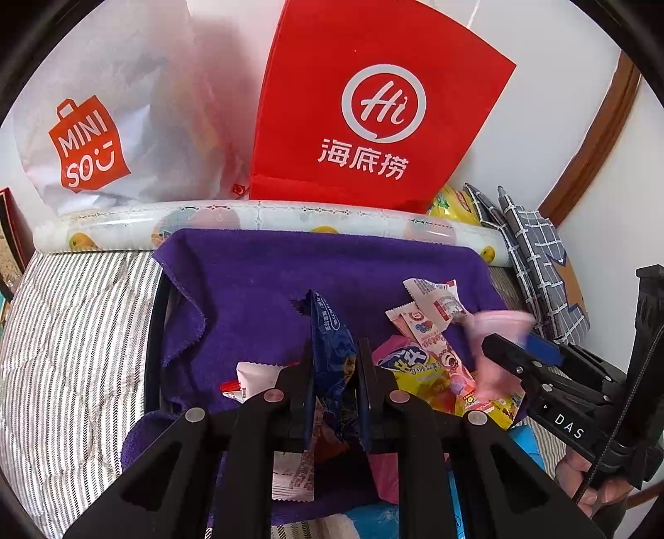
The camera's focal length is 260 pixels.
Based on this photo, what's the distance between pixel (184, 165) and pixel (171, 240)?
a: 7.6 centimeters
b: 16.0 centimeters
a

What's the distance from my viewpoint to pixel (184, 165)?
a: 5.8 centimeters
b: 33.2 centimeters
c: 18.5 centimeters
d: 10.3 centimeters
c

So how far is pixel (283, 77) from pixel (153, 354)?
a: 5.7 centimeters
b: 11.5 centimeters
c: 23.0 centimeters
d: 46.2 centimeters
c

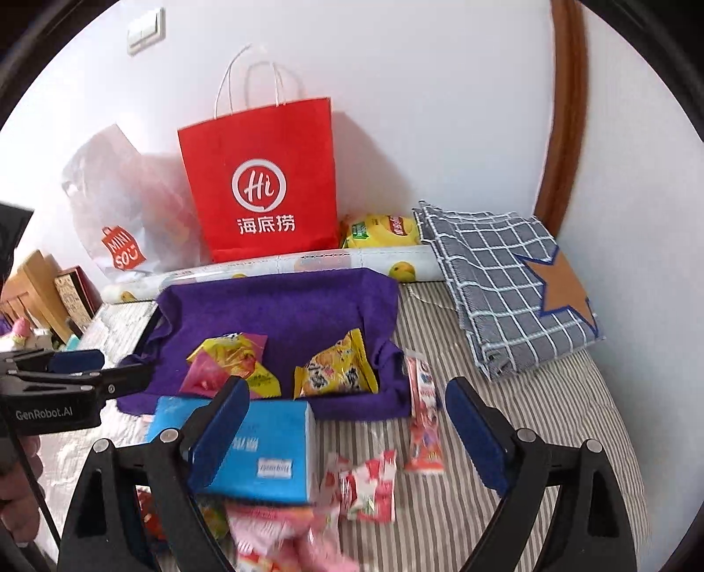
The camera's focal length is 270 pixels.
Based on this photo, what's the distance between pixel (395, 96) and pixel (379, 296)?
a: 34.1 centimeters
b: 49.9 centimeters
a

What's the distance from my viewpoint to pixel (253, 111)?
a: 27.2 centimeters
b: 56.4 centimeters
a

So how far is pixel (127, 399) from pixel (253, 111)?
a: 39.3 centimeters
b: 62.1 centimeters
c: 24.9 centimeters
a

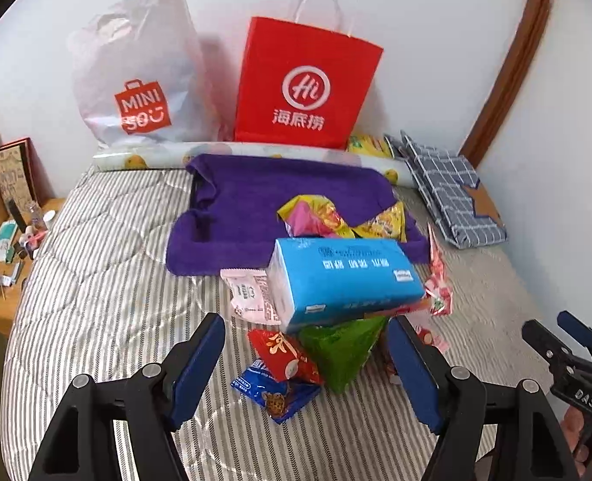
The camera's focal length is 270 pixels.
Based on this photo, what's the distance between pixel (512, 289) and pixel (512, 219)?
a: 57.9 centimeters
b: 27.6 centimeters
b

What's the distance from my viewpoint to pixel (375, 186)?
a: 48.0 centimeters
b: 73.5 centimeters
a

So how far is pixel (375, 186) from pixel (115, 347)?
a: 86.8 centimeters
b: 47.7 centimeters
b

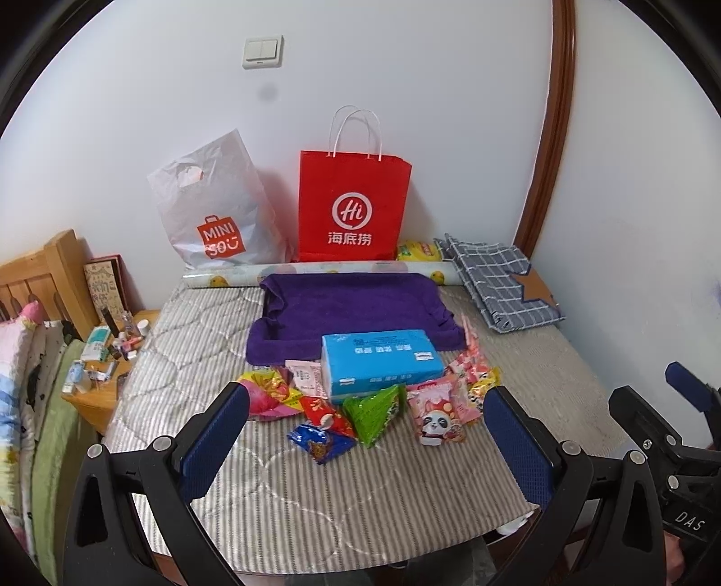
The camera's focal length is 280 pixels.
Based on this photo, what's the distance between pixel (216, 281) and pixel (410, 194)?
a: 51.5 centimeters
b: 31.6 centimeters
a

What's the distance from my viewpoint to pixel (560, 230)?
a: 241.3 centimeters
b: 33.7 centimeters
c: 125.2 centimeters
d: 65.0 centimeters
d

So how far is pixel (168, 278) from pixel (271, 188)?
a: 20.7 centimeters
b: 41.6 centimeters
b

